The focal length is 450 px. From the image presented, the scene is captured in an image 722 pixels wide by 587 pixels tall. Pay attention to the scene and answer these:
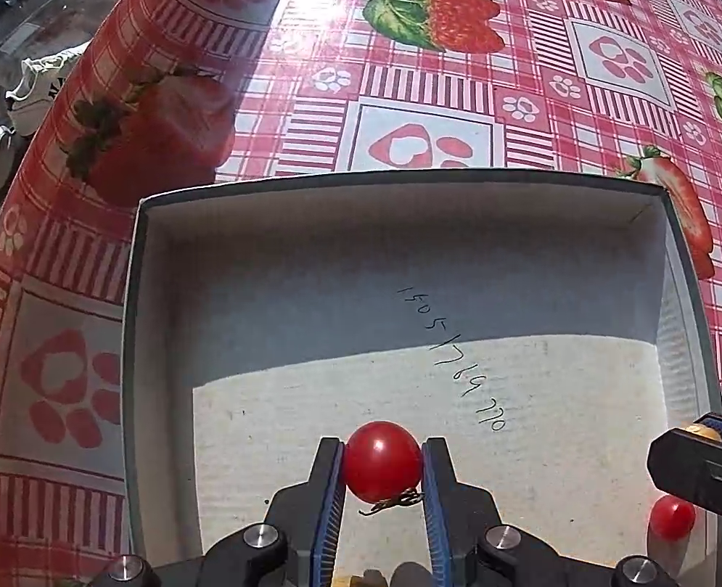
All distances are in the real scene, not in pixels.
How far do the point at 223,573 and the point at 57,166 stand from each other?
161 mm

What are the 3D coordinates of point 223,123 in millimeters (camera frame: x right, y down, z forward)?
(-67, -83, 200)

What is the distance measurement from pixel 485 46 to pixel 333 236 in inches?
6.23

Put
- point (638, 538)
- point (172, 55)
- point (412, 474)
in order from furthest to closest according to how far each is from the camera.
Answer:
point (172, 55) → point (638, 538) → point (412, 474)

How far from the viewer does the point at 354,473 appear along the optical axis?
11.4cm

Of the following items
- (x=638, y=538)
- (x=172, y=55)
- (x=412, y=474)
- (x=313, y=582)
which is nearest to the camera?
(x=313, y=582)

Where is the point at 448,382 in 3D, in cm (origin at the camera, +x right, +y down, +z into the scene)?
(3.2, 3.2, 15.8)

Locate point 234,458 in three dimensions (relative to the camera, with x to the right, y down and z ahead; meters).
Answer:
(-0.046, 0.058, 0.148)

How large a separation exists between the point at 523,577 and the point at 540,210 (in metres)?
0.139

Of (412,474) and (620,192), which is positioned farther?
(620,192)

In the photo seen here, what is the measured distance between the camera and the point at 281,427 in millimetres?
152

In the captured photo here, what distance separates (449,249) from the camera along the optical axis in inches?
6.86

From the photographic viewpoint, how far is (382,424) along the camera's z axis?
0.392 ft

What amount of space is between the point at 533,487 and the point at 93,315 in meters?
0.183

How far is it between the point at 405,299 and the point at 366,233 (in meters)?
0.029

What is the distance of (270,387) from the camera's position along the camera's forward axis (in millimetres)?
156

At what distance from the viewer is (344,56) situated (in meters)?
0.218

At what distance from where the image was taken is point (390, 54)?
0.220 metres

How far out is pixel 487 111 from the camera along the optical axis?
20.8cm

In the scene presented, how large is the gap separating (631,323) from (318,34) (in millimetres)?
220

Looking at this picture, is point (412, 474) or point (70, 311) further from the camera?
point (70, 311)

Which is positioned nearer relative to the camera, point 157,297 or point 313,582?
point 313,582

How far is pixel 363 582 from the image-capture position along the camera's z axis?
0.122m
